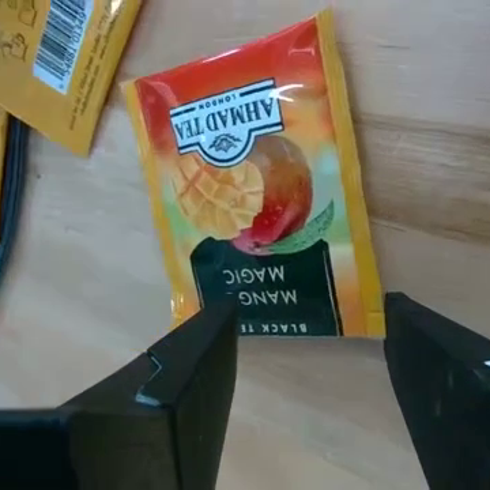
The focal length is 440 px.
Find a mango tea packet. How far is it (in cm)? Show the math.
Pixel: (257, 198)
Opposite edges: (227, 52), (289, 335)
Apparent span = sqrt((289 - 227)^2 + (335 - 52)^2) = 290 px
Real span ≈ 7.4 cm
Distance = focal length * real span / apparent span = 440 * 7.4 / 290 = 11.2 cm
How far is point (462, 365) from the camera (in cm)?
7.1
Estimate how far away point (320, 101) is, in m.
0.101
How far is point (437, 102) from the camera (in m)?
0.093
